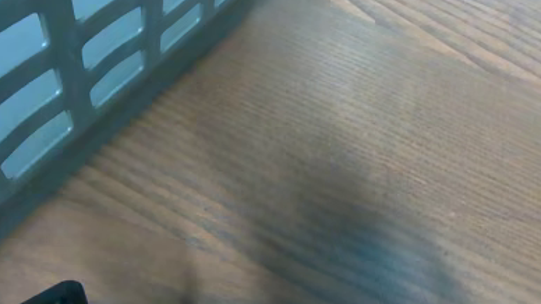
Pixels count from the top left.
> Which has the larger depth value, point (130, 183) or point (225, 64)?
point (225, 64)
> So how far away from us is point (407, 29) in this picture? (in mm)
approx. 287 mm
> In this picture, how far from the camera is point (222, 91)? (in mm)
approx. 241 mm
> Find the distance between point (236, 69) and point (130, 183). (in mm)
approx. 84 mm
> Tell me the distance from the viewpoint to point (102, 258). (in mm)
approx. 190 mm
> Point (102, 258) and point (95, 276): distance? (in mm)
approx. 7 mm
